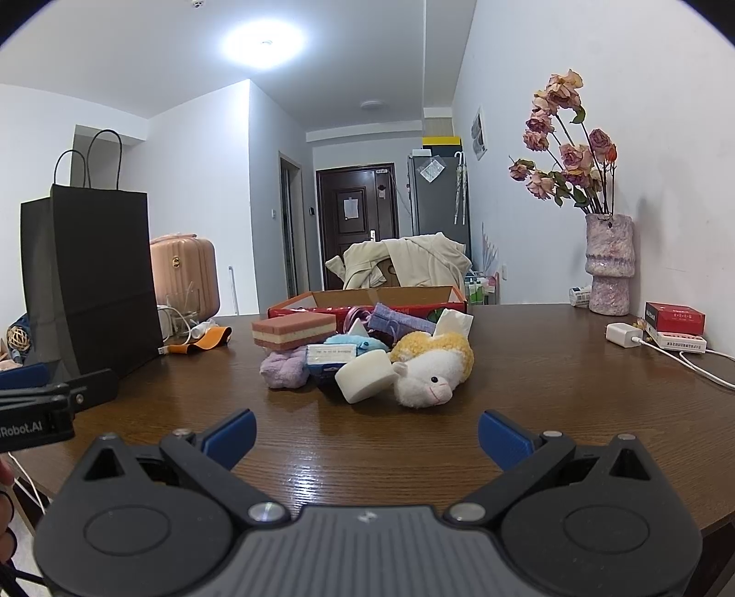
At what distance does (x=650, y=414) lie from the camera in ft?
0.817

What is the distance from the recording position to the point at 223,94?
2521 mm

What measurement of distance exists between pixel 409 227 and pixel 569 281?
12.909 feet

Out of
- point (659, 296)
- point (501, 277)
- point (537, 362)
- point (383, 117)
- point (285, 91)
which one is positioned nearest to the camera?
point (537, 362)

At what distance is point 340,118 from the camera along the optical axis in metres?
3.893

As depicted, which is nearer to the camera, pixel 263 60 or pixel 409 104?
pixel 263 60

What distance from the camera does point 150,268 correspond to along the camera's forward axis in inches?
21.93

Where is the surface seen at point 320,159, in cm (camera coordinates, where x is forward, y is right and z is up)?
(461.6, -73.2, 256.9)

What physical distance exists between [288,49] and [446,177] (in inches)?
74.17

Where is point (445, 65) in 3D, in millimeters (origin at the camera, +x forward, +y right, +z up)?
(2283, 670, 2349)

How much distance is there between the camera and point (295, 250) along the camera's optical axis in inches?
165.73

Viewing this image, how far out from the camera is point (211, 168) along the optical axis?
2718 millimetres

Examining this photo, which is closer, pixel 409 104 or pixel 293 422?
pixel 293 422

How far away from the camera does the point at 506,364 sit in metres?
0.431

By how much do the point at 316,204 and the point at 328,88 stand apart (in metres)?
1.986

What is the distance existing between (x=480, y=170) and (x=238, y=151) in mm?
2124

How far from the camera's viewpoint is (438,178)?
2963 mm
